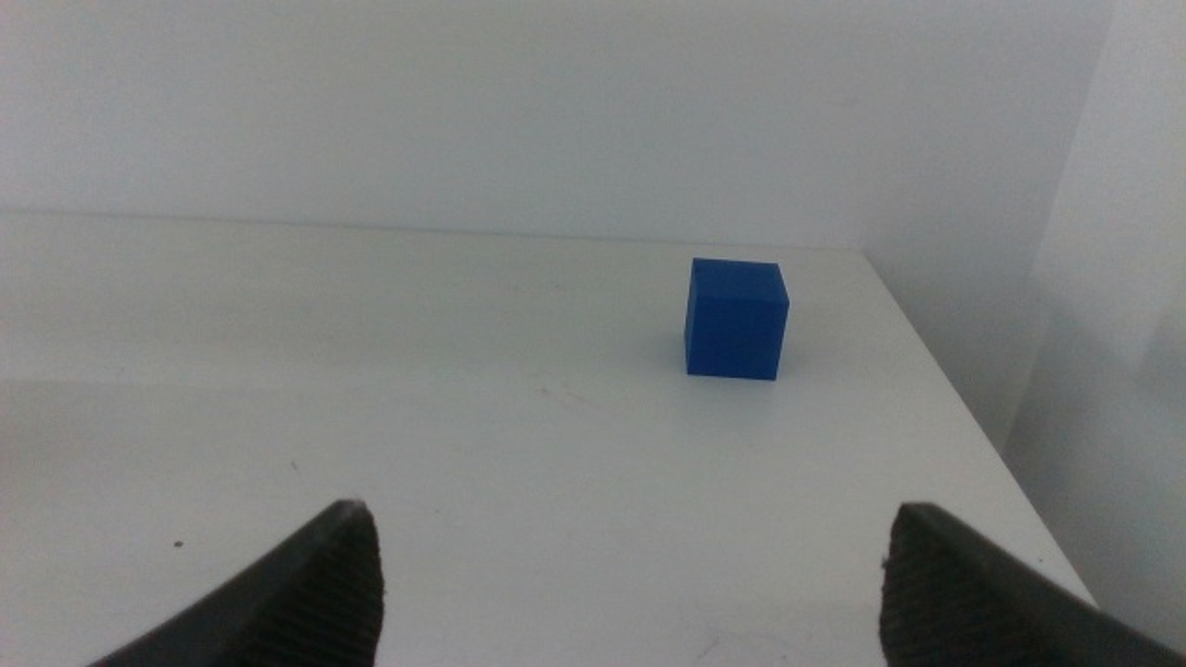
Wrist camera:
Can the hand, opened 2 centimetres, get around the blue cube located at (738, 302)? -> no
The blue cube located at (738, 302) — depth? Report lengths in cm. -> 44.7 centimetres
